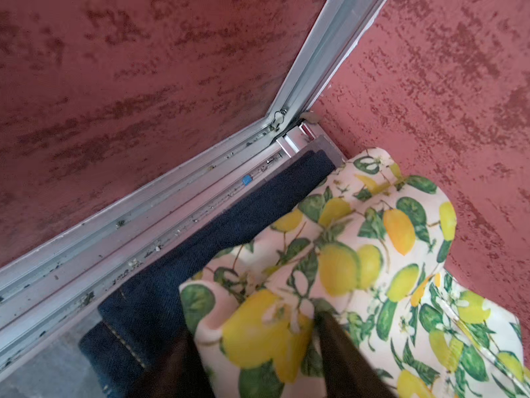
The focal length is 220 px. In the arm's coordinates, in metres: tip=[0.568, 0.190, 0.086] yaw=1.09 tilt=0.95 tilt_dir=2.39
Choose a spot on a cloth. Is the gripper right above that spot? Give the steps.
Cloth: pixel (350, 258)
Where the gripper would land: (257, 327)
Offset right in the picture ≈ 0.042 m
Offset up in the picture ≈ 0.026 m
Picture right, in the arm's axes = (cos(yaw), sin(yaw)) = (cos(1.09), sin(1.09)) = (0.462, 0.887)
Picture up, in the arm's axes = (-sin(yaw), cos(yaw)) = (-0.887, 0.462)
Move = offset right × picture right + offset up × picture up = 0.042 × (0.462, 0.887) + 0.026 × (-0.887, 0.462) = (-0.004, 0.049) m
New position = tip + move = (0.568, 0.190) + (-0.004, 0.049) = (0.564, 0.239) m
Length of the move = √((-0.004)² + 0.049²) = 0.049 m
Lined up (within 0.02 m)? 0.049 ≥ 0.02, so no
